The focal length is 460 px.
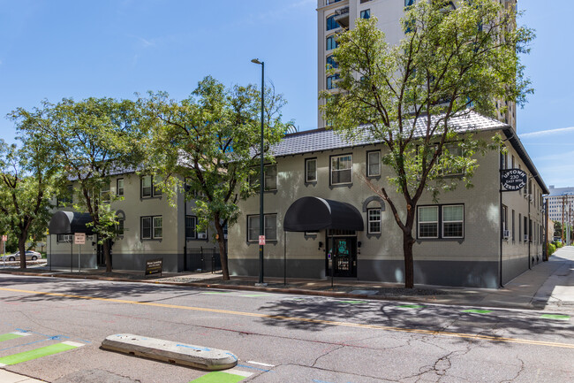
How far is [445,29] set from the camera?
52.1 ft

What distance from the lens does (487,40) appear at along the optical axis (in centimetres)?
1603

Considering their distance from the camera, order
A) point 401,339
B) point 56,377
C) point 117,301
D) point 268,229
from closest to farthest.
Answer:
point 56,377, point 401,339, point 117,301, point 268,229

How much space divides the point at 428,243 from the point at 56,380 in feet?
55.6

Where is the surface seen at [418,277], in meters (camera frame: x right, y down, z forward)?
(5.93, 3.87, 20.62)

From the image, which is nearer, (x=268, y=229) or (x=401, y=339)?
(x=401, y=339)

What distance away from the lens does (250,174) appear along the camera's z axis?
83.0 ft

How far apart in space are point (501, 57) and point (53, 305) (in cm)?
1700

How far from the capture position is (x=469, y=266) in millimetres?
19484

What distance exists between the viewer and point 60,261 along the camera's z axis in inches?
1443

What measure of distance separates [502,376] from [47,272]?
3048cm

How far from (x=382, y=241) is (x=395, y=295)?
540 cm

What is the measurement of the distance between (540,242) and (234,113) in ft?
106

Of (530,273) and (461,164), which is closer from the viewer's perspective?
(461,164)

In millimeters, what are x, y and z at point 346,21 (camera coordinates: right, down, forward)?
(8224, -23392, 62906)

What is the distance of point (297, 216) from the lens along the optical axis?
825 inches

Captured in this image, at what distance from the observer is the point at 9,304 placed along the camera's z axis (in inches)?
575

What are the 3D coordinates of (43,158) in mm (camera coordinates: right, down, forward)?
(-14114, -1896, 26453)

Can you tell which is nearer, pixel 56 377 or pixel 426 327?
pixel 56 377

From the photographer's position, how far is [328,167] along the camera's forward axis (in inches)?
925

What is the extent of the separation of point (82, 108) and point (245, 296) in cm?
1748

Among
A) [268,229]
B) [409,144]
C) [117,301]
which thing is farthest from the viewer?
[268,229]

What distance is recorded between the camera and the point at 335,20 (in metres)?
63.0
